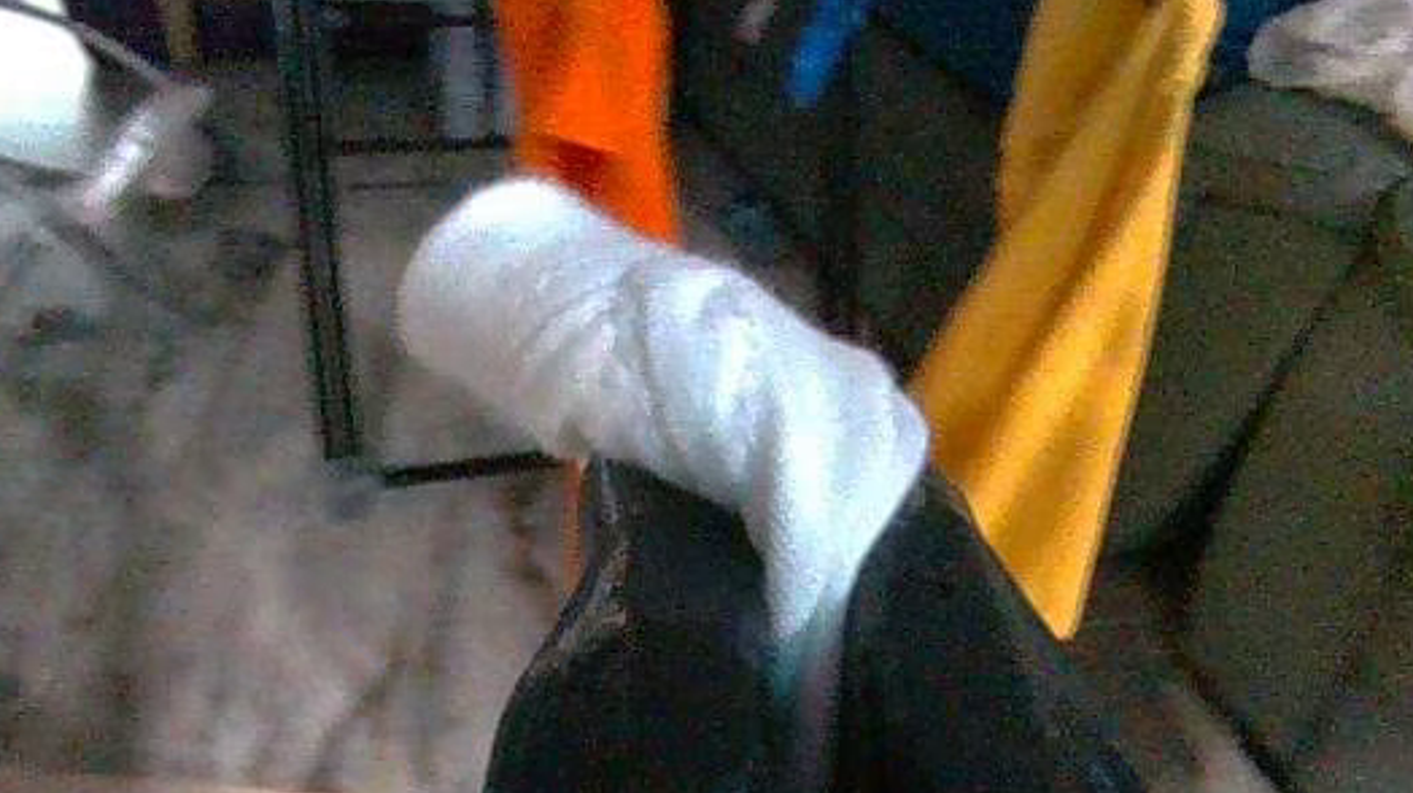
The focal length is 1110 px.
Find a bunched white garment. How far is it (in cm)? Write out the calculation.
Location: (637, 346)
Endpoints: (607, 458), (745, 275)
Size in the image = sqrt((745 - 607)**2 + (458 - 275)**2) = 229 px
Actual size ~ 1.6 cm
Depth = focal length * actual size / size in the image = 1110 * 1.6 / 229 = 7.8 cm
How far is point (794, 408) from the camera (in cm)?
6.9
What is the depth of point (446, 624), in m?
1.05
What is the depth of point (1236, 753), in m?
1.03
